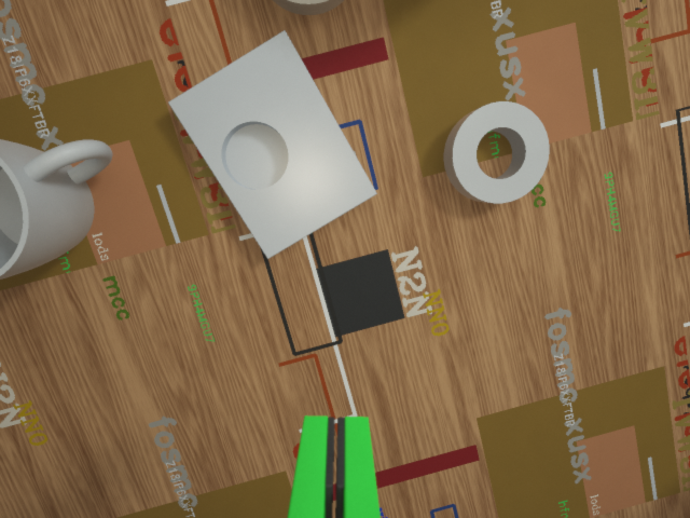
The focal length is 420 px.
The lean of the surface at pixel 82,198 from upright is 8°.
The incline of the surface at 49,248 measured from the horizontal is 88°.
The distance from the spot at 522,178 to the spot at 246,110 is 17.8 cm.
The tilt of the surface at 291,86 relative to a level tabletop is 0°.
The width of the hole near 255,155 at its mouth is 4.1 cm.
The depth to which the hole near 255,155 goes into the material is 1.2 cm.
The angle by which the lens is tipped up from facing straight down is 10°.
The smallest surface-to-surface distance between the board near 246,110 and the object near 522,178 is 5.1 cm.
